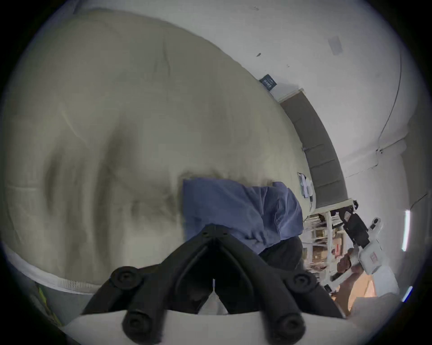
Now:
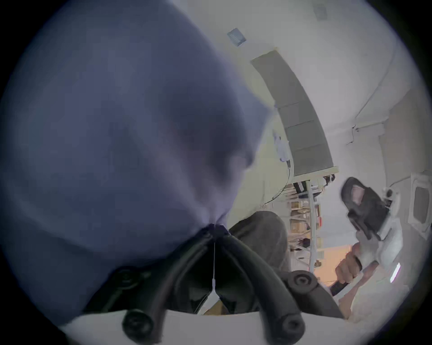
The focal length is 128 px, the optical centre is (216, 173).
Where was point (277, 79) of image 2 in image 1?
[304, 122]
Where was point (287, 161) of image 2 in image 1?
[310, 196]
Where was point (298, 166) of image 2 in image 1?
[319, 200]
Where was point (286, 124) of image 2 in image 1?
[310, 164]
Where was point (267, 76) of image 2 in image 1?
[296, 119]
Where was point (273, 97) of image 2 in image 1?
[301, 139]
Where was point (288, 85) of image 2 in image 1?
[313, 127]
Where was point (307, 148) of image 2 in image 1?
[327, 184]
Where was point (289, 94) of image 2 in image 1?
[313, 136]
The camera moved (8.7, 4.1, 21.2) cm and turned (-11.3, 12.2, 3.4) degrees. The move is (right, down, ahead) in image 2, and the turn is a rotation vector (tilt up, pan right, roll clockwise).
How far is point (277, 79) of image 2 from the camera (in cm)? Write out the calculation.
Same point in image 1: (304, 122)
Lens distortion: too large to triangulate
Estimated depth ≈ 74.5 cm
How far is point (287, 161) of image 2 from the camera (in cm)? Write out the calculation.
Same point in image 1: (310, 196)
Lens distortion: too large to triangulate
Estimated depth ≈ 66.1 cm
